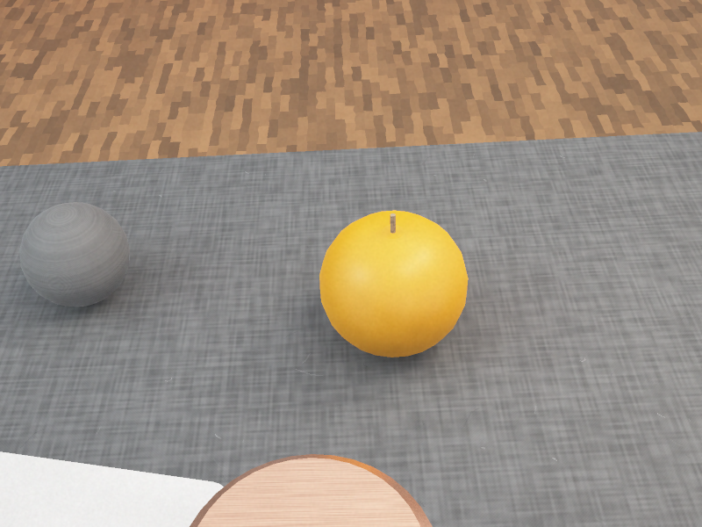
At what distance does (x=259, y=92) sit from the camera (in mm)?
2348

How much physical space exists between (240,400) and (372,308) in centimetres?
8.3

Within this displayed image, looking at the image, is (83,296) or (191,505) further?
(83,296)

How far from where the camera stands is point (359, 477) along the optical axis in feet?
0.770

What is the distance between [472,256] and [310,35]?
7.422 ft

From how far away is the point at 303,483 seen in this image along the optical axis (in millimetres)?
234

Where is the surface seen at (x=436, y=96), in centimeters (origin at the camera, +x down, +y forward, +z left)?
(-47.8, 229.5, -24.5)

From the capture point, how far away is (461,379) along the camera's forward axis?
1.310 feet

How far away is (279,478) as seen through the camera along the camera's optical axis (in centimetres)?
23.6

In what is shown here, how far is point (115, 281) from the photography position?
43.0cm

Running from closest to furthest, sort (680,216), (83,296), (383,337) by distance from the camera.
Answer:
(383,337)
(83,296)
(680,216)

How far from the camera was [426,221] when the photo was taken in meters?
0.391

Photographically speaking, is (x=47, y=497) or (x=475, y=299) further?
(x=475, y=299)

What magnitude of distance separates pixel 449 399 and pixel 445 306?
0.049 m

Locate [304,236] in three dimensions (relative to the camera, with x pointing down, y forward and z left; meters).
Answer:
(-0.016, 0.483, 0.028)

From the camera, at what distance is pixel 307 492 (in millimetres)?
232

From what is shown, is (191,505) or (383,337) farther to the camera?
(383,337)

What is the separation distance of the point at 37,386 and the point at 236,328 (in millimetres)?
104

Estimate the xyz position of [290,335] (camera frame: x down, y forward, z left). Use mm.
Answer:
(38, 425, 32)

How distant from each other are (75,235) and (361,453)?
0.183 m

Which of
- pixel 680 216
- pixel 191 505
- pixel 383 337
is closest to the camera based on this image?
pixel 191 505

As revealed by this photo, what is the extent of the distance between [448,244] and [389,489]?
17.4 centimetres

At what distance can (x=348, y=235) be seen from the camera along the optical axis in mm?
386
